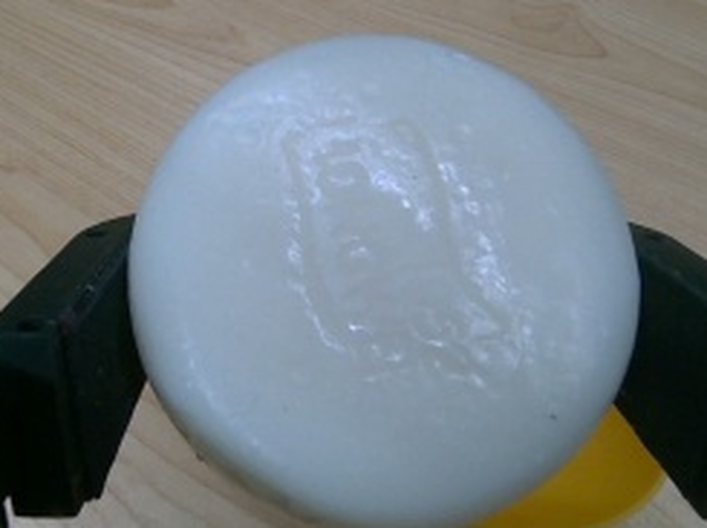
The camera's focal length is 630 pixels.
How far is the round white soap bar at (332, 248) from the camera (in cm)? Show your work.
Physical span ≈ 6.0 cm
Edge pixels: (174, 143), (594, 423)
Span in pixels = √((594 − 174)² + (423 − 143)²) = 505 px
Distance from the camera = focal length × physical span / span in pixels = 630 × 6.0 / 505 = 7.5 cm
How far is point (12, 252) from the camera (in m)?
0.221
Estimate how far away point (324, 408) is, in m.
0.069
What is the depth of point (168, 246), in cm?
7.6
